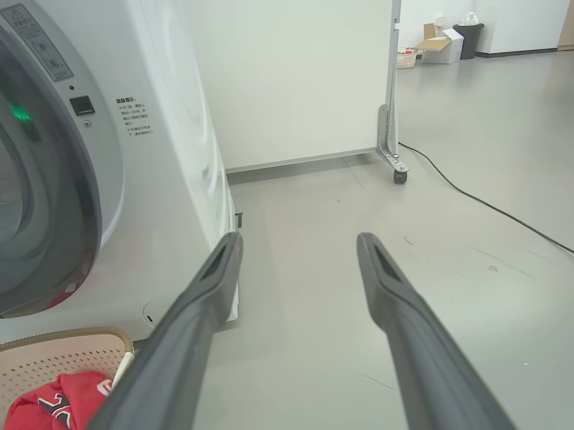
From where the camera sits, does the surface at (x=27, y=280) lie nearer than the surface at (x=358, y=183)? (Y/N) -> Y
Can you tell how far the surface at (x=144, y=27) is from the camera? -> 30.4 cm
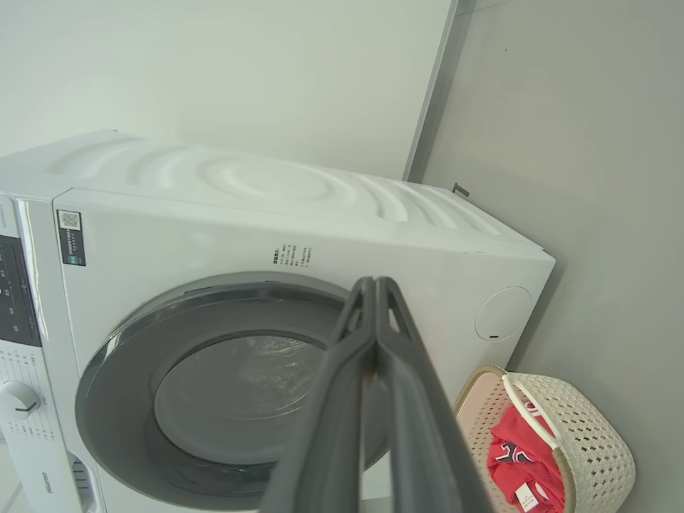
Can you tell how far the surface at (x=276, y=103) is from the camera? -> 74.1 cm
